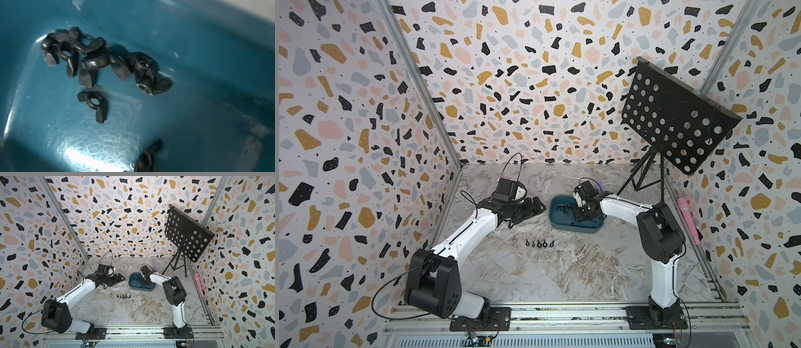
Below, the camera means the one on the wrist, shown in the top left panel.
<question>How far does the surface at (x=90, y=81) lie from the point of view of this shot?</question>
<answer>11 centimeters</answer>
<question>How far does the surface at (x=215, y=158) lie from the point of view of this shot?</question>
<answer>9 centimeters</answer>
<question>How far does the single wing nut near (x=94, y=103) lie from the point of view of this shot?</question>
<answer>11 centimeters</answer>
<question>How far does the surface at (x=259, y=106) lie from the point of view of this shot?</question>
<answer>8 centimeters</answer>
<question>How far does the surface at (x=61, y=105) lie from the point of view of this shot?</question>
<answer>11 centimeters</answer>
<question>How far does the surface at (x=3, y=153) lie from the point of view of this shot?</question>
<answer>12 centimeters</answer>
